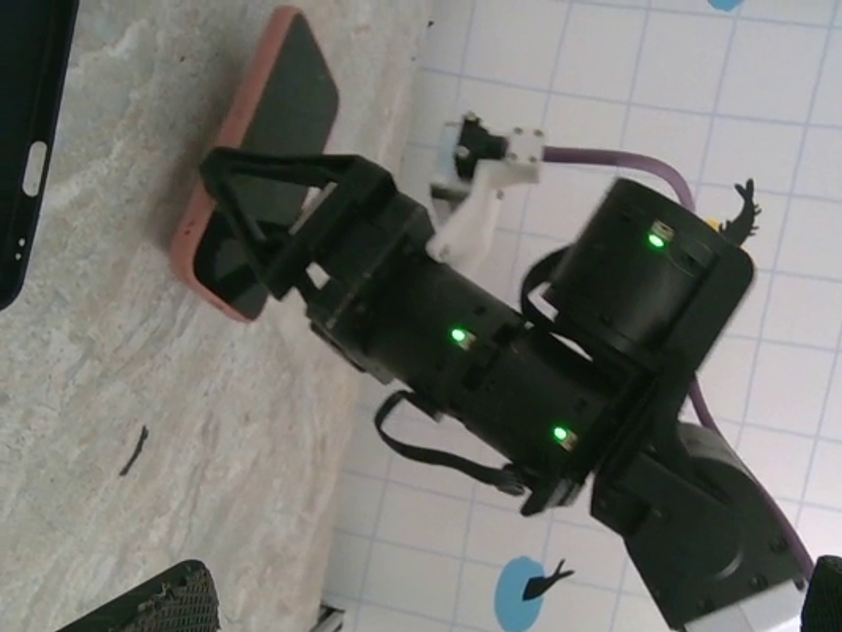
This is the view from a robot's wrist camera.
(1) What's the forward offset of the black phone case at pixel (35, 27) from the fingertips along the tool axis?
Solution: 16.6 centimetres
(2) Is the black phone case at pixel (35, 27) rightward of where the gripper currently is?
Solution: no
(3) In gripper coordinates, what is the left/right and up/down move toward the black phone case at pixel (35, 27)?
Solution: left 15.8 centimetres, then up 8.4 centimetres
